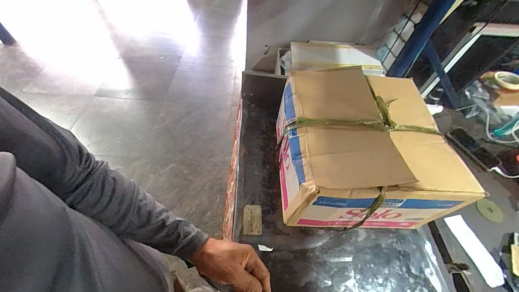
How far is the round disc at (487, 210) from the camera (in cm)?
65.2
